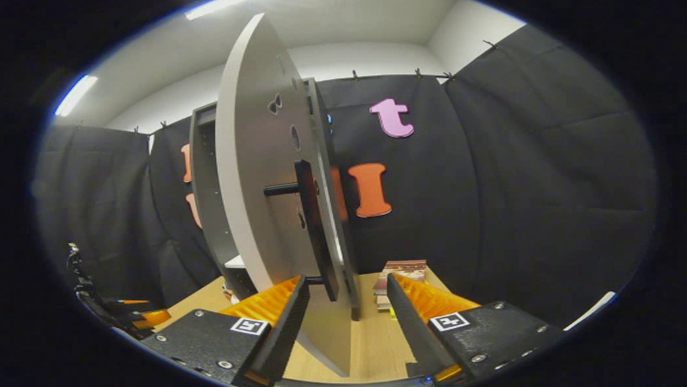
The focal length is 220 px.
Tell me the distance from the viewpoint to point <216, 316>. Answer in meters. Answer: That's 0.063 m.
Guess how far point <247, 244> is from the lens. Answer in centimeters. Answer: The depth is 10.4 cm.
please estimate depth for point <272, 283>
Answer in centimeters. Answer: About 10.9 cm.
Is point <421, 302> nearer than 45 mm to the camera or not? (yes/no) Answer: no
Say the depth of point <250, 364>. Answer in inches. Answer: 1.7 in from the camera.
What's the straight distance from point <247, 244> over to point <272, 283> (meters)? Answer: About 0.030 m.
